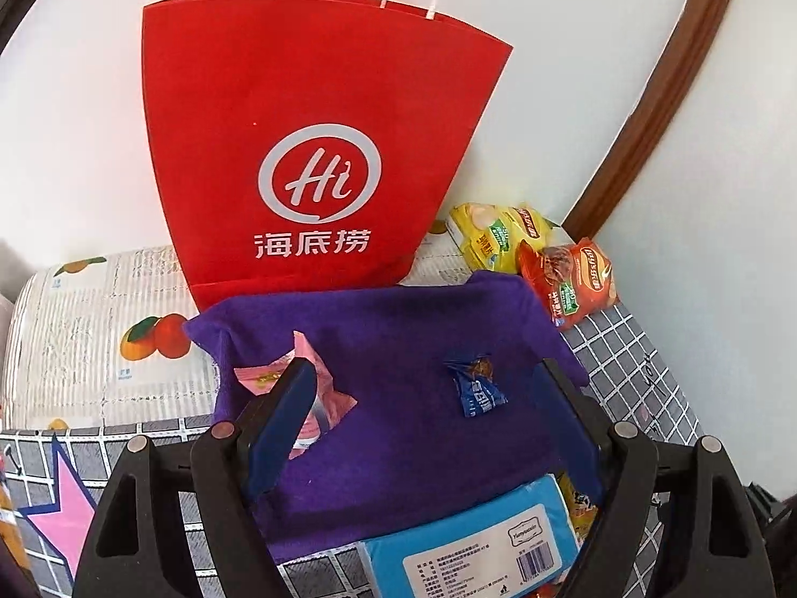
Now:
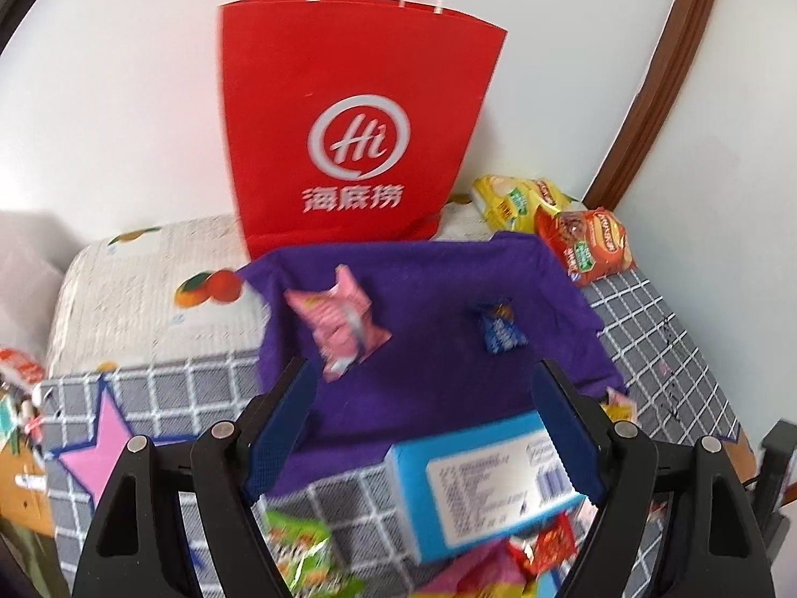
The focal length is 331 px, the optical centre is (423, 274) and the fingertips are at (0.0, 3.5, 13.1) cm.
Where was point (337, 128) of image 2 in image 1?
[293, 164]
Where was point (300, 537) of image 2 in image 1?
out of view
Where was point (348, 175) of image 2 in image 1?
[306, 219]
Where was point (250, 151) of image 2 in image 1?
[186, 192]
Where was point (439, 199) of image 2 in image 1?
[414, 241]
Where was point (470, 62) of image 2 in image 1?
[463, 83]
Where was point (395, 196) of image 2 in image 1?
[362, 240]
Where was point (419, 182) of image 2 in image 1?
[391, 224]
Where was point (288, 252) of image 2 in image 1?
[239, 303]
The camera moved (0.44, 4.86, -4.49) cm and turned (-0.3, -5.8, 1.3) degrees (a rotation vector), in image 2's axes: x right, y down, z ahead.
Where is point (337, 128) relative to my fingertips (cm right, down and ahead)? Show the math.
Match in image 1: (293, 164)
Lens distortion: too large to triangulate
Depth ≈ 24.0 cm
Right of the camera ≈ -6.9 cm
Down from the camera ≈ -11.7 cm
From the fingertips = (right, down, depth) - fingertips = (-6.9, -11.7, 24.0) - (0.0, 3.5, 13.1) = (-6.9, -15.2, 10.9) cm
If I closed now, would that point be between the fingertips? no
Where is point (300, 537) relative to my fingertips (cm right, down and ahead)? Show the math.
Match in image 1: out of view, so can't triangulate
Depth ≈ 16.6 cm
Right of the camera ≈ -8.7 cm
Down from the camera ≈ 18.5 cm
From the fingertips = (right, down, depth) - fingertips = (-8.7, 18.5, 16.6) - (0.0, 3.5, 13.1) = (-8.7, 15.0, 3.5) cm
If I closed now, would that point be between the fingertips? no
